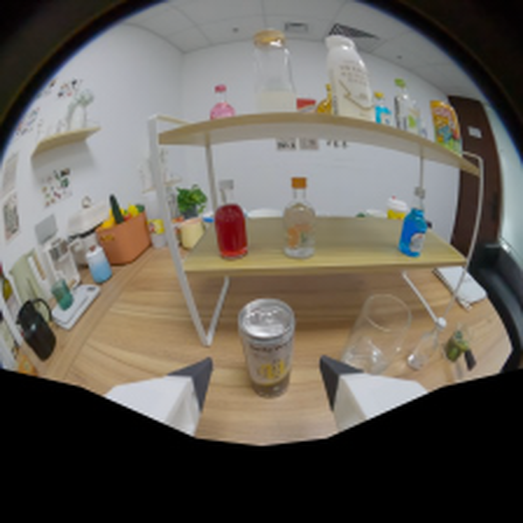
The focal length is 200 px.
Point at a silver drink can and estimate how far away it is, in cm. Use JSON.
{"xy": [267, 346], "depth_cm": 17.4}
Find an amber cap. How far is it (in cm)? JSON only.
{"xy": [300, 183], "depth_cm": 21.7}
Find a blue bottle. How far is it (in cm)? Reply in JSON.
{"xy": [412, 229], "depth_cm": 22.2}
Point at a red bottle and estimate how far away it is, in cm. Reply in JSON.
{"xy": [232, 229], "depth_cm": 24.2}
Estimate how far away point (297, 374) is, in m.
0.272
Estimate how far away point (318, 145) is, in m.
1.681
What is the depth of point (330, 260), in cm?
24.6
